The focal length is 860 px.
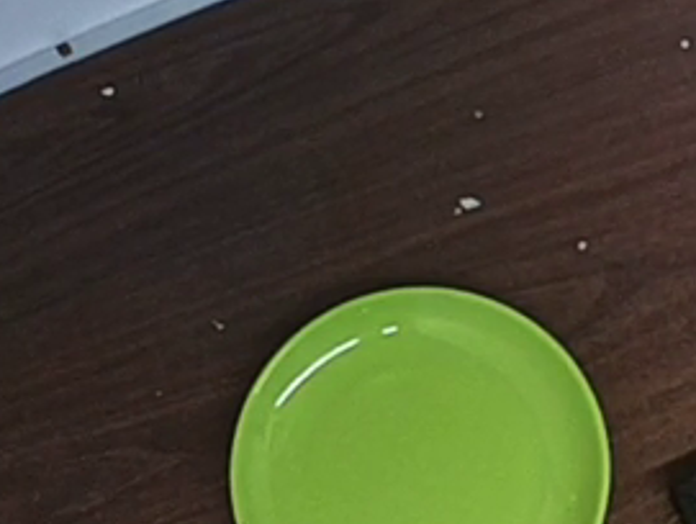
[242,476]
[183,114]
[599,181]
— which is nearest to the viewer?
[242,476]

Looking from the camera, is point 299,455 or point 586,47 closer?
point 299,455

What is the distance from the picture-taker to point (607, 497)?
1.026 ft

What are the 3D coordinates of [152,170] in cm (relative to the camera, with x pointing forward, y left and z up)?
(43.9, 10.1, 4.6)

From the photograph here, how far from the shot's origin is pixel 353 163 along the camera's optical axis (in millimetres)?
414

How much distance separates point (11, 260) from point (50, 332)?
0.167 ft

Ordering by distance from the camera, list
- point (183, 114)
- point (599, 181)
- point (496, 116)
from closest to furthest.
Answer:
point (599, 181), point (496, 116), point (183, 114)

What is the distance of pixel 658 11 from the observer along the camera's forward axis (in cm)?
41.1

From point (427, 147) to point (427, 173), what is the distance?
0.014 m

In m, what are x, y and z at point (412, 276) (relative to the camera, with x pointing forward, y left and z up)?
(0.385, -0.029, -0.006)

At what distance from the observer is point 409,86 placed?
42.4 cm

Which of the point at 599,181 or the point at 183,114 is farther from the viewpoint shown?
the point at 183,114

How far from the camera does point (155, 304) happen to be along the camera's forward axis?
0.409m

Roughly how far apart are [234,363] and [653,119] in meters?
0.226

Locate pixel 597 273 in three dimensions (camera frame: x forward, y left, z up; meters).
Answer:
(0.366, -0.108, -0.006)

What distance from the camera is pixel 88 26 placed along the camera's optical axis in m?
0.506

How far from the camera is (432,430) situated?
34.9 centimetres

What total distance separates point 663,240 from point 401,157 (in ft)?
0.424

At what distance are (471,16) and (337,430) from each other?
0.222 metres

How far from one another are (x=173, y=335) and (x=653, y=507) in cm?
22.6

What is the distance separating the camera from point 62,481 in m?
0.385

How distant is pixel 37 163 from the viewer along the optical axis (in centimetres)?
46.0

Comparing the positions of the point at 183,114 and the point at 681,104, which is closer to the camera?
the point at 681,104
